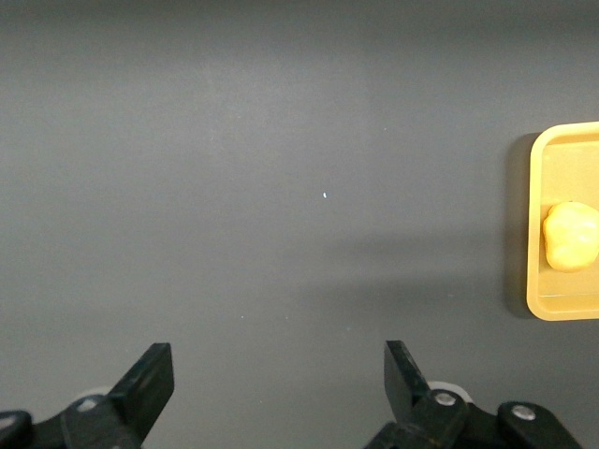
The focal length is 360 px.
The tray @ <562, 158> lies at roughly 48 cm from the camera.
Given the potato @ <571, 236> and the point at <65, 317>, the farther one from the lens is the point at <65, 317>.
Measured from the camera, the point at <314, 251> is 52 cm away.
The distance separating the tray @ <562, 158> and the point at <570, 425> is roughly 40 cm.
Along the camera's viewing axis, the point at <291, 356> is 55 cm out.
